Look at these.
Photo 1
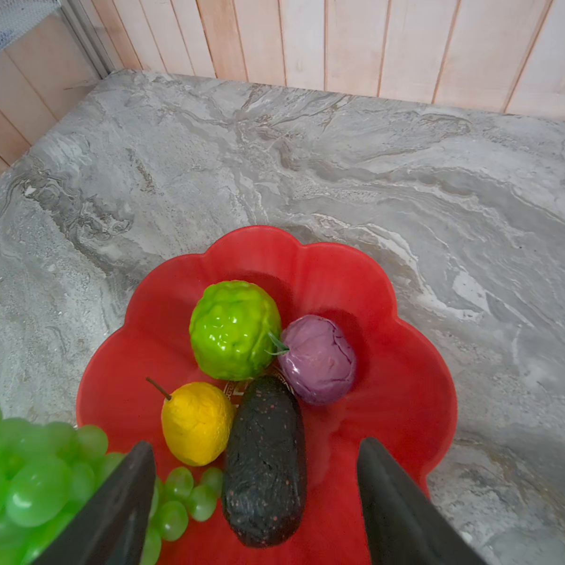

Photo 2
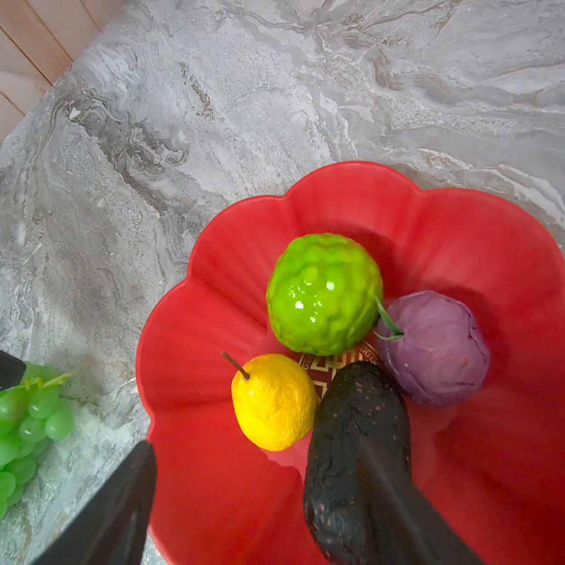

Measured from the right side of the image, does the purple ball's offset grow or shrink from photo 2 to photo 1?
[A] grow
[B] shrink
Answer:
A
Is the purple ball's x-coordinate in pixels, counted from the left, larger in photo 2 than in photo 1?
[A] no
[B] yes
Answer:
B
